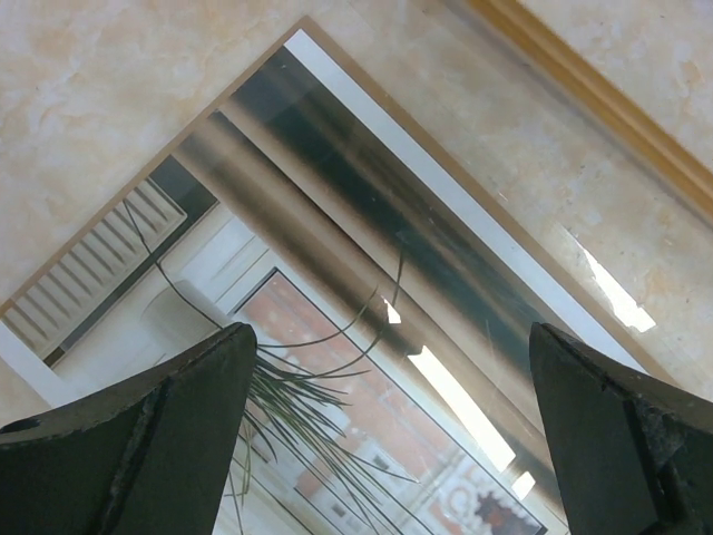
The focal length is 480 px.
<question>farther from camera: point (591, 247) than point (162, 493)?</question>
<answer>Yes.</answer>
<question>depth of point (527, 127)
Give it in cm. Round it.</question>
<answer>It's about 34 centimetres away.</answer>
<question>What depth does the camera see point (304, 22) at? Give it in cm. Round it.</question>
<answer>Roughly 34 centimetres from the viewpoint.</answer>
